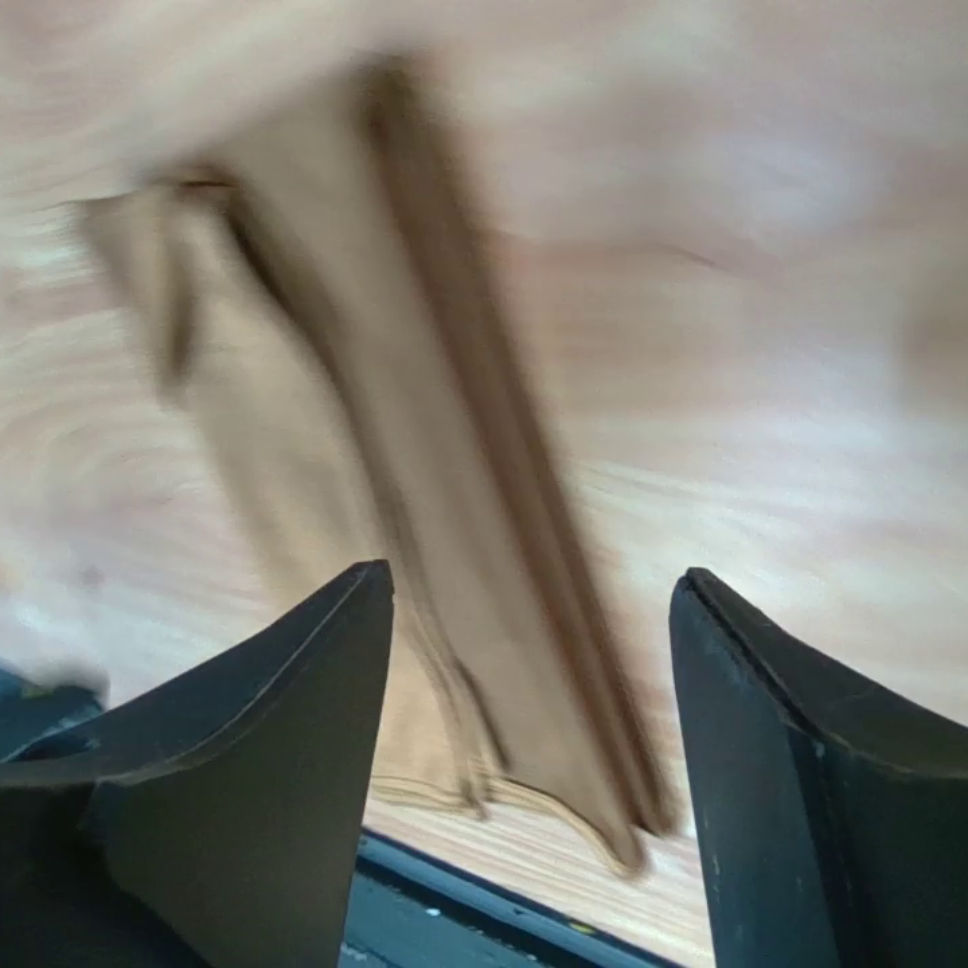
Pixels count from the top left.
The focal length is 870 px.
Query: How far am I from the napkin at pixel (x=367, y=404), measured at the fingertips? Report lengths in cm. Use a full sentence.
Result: Right now, the napkin at pixel (x=367, y=404) is 14.4 centimeters from the gripper tips.
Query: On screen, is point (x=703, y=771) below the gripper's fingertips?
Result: Yes.
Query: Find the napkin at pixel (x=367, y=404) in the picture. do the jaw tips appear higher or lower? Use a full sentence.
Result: The jaw tips are lower in the picture.
